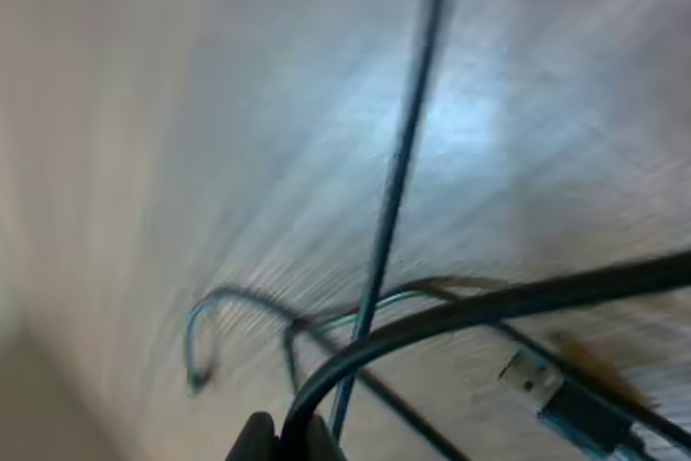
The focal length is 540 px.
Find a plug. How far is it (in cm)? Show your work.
Position in the image: (596, 430)
Edges: (550, 427), (577, 387)
Apparent size = sqrt((577 - 550)^2 + (427 - 387)^2) = 48 px
Real size ≈ 1.2 cm
Distance = focal length * real size / apparent size = 540 * 1.2 / 48 = 13.5 cm
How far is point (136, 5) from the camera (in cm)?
19.1
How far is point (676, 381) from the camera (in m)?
0.118
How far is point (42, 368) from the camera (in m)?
0.933
